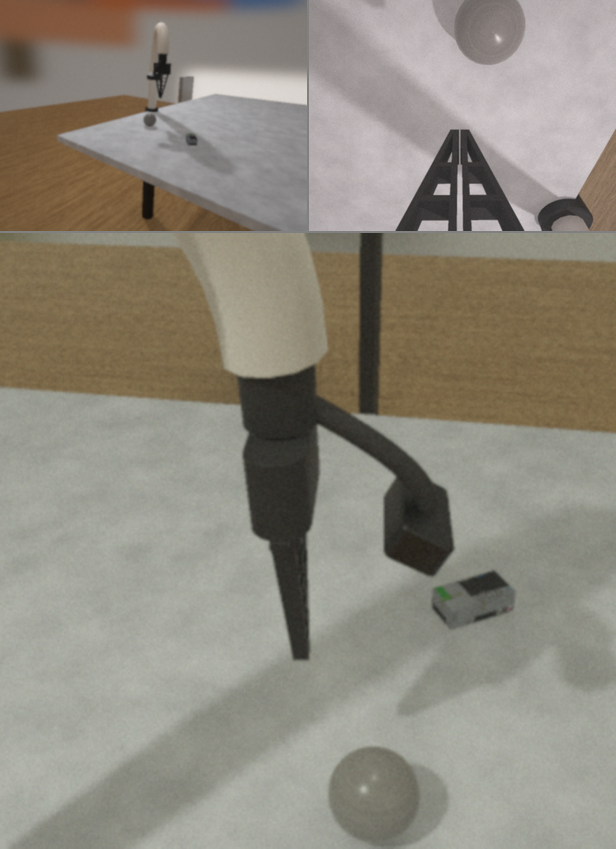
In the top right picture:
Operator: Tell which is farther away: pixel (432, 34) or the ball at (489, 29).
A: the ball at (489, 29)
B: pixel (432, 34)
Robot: B
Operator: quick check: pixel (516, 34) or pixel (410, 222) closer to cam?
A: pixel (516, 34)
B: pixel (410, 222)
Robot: B
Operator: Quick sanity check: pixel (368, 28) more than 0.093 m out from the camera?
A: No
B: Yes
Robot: B
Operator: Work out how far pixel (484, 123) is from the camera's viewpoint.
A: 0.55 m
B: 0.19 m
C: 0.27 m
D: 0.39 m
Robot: C
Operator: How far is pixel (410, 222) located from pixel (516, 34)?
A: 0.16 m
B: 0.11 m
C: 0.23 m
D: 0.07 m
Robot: A
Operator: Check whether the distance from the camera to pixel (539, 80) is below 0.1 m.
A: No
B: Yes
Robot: A
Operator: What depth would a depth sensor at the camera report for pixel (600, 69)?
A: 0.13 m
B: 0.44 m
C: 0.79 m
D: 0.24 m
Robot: D
